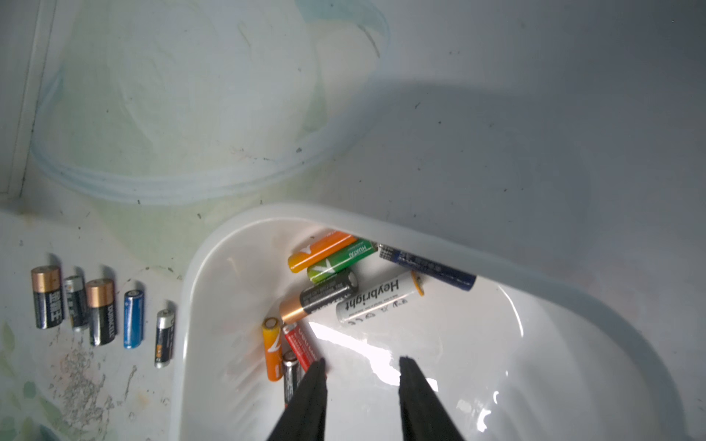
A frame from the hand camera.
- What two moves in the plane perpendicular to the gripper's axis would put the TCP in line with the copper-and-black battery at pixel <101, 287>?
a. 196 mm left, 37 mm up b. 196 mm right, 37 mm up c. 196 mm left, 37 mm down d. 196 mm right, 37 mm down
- c
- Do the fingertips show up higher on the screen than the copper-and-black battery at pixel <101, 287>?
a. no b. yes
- a
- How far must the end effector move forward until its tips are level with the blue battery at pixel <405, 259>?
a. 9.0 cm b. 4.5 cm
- b
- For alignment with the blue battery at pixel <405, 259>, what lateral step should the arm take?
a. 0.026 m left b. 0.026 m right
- b
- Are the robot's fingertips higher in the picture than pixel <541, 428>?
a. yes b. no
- a
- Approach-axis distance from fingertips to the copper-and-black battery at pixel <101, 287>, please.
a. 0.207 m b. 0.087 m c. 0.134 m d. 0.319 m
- b
